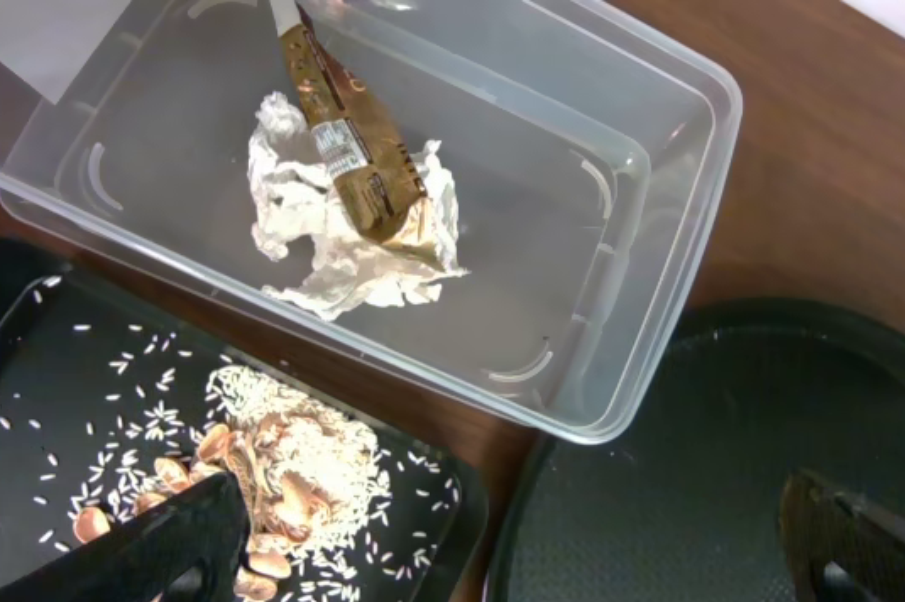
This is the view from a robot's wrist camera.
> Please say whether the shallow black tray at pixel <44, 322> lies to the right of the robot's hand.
no
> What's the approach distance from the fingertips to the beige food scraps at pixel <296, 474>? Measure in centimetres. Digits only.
14.0
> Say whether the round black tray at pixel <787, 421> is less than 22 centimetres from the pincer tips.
no
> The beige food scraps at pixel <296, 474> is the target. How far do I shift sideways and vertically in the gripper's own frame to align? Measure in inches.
left 4.4 / down 5.0
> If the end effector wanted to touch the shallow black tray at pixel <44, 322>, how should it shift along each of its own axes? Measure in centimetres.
left 23.9 / down 5.6 / forward 17.2
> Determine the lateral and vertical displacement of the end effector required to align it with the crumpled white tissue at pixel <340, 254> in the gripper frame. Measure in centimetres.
left 8.5 / down 2.3
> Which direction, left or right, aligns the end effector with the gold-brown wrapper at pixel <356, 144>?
left
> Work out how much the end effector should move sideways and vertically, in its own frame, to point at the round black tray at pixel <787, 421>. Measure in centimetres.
right 16.9 / down 14.3
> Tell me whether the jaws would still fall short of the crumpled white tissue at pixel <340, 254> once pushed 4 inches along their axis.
yes
